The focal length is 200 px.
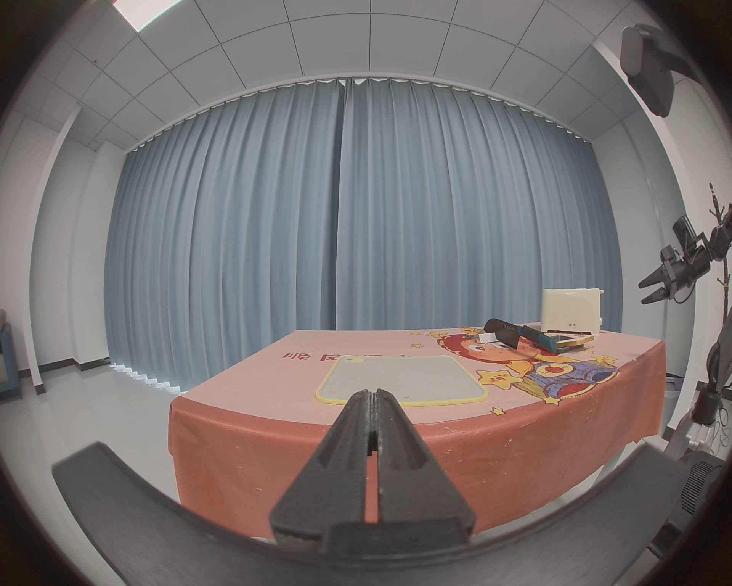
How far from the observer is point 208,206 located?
1.257m

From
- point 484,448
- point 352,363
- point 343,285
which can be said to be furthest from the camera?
point 343,285

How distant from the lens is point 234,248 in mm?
1258

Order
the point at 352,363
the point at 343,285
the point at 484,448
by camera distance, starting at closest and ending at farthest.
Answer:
the point at 484,448
the point at 352,363
the point at 343,285

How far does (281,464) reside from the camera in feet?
0.568

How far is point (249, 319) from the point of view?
126.4 centimetres

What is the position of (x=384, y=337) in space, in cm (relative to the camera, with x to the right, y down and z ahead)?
(6.3, 15.1, 64.3)

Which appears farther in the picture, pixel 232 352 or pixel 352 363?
pixel 232 352

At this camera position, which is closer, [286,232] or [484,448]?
[484,448]

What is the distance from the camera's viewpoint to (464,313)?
1.257 metres

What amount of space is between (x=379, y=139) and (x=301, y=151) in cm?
59.3

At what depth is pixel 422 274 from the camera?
4.118 ft

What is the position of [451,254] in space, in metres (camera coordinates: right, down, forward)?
(0.575, -0.247, 1.257)

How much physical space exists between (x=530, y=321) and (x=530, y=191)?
1.080 m

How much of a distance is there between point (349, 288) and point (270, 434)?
3.564 ft

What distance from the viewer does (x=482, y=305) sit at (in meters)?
1.243

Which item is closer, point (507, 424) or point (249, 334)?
point (507, 424)

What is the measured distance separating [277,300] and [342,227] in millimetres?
647

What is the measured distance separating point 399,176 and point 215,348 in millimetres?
1842

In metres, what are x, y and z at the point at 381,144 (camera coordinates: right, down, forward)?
(0.120, -1.103, 1.273)

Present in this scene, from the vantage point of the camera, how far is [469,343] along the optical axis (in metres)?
0.523

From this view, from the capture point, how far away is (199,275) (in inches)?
49.64

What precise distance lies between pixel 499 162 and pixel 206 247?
243.0 centimetres
